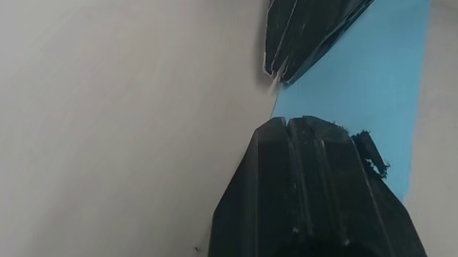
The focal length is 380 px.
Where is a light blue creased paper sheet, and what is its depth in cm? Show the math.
Location: (361, 87)
Opposite edges: (300, 79), (419, 92)
Apparent size = sqrt((419 - 300)^2 + (92 - 79)^2) = 120 px
True size ≈ 3.3 cm
Distance = focal length * true size / apparent size = 380 * 3.3 / 120 = 10.4 cm
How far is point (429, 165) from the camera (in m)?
0.093
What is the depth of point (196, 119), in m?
0.101
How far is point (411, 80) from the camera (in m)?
0.104
